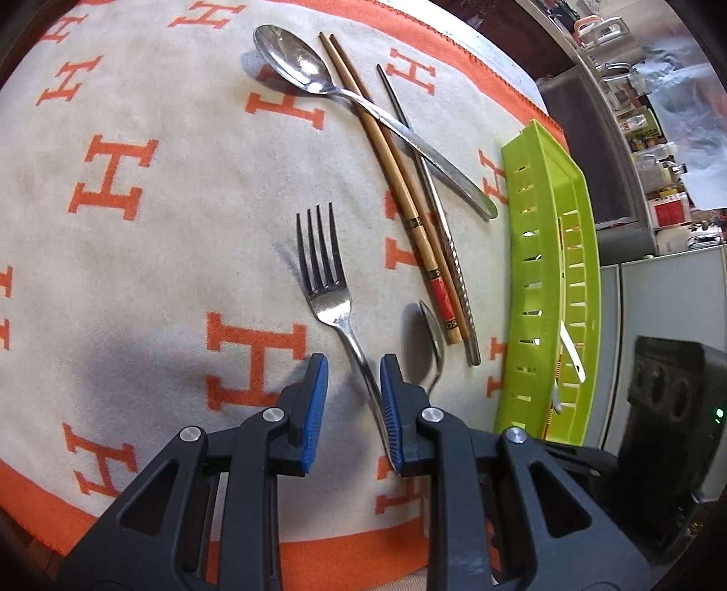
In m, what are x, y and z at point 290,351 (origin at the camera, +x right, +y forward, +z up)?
(-0.030, 0.120, -0.029)

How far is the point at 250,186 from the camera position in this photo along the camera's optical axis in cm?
11.8

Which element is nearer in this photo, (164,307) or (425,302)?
(164,307)

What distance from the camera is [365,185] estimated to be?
144 mm

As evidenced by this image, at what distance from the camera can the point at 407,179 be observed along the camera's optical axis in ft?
0.500

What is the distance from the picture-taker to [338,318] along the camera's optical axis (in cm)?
13.0

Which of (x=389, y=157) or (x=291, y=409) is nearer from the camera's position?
(x=291, y=409)

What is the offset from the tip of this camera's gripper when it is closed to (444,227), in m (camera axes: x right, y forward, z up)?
(0.054, 0.031, 0.070)

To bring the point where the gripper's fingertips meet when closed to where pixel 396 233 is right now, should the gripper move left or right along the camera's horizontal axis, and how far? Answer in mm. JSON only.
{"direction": "right", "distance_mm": 22}

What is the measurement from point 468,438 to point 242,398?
0.092 m

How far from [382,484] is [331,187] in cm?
16.6

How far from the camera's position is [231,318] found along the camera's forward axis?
11.0 cm

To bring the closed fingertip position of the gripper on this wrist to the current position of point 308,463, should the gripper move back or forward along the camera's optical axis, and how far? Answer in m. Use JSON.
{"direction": "back", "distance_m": 0.063}

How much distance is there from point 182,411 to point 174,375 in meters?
0.017

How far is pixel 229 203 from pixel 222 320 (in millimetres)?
52

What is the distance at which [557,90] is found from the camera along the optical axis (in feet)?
1.846

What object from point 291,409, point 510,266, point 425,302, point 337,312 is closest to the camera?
point 291,409

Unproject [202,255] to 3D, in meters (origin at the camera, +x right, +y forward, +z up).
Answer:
(-0.066, 0.107, 0.013)

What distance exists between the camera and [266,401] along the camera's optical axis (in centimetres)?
11.2

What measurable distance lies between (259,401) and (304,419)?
1.73 inches

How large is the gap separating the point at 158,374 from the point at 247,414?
4.4cm

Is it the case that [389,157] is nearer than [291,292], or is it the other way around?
[291,292]

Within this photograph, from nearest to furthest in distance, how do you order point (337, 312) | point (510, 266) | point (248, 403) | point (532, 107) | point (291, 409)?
point (291, 409) → point (248, 403) → point (337, 312) → point (510, 266) → point (532, 107)

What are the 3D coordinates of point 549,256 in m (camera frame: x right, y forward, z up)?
(0.135, 0.162, 0.021)

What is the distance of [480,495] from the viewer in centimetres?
4.6

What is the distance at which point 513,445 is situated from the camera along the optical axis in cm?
6.0

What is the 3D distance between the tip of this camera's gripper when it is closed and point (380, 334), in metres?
0.018
